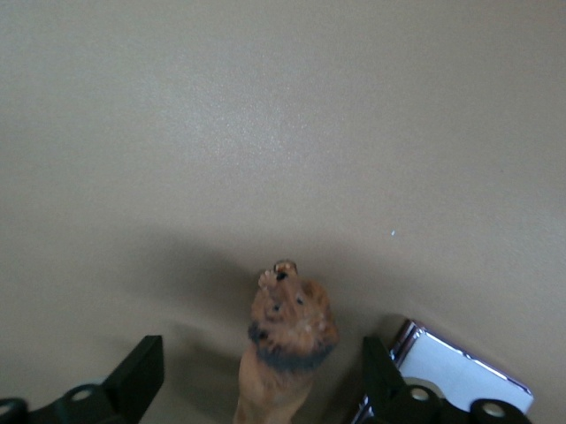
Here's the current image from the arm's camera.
Is the lion statue seen at (288, 339) less than 30 millimetres from the gripper's fingertips?
Options: Yes | No
No

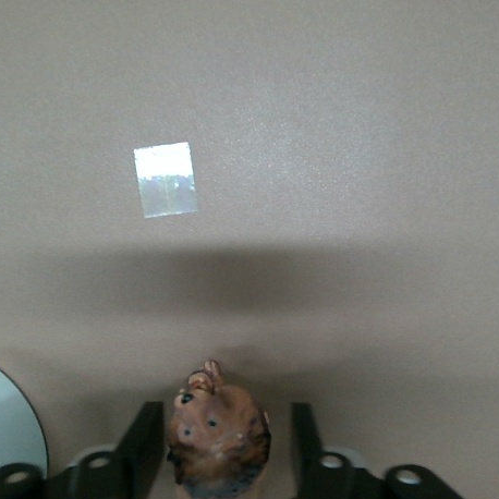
Is the lion statue less than 56 millimetres from the gripper's fingertips?
Options: No | Yes
Yes

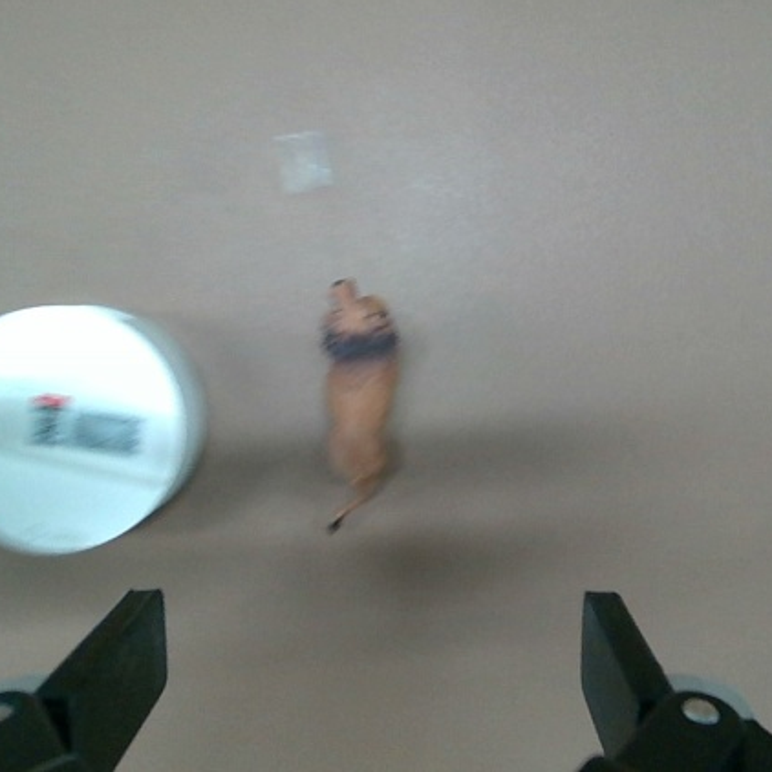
Is the lion statue less than 70 millimetres from the gripper's fingertips?
Options: Yes | No
No

